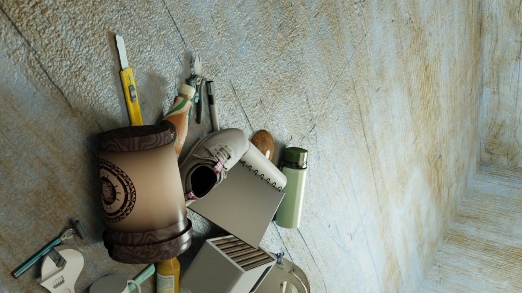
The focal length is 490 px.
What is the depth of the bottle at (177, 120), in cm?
100.4
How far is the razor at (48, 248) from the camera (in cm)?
87.4
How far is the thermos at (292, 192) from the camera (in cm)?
141.3
